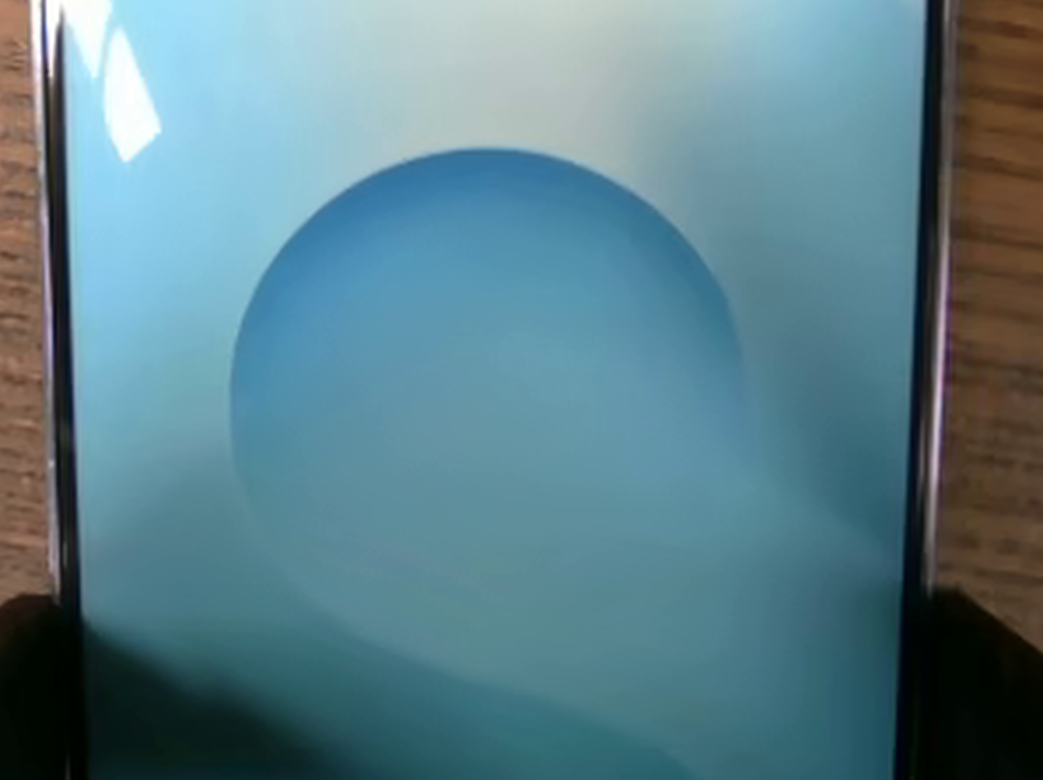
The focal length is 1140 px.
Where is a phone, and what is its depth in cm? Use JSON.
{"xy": [495, 61], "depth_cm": 8.7}
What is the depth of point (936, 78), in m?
0.088
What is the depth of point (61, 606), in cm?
9.0
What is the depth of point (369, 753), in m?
0.091
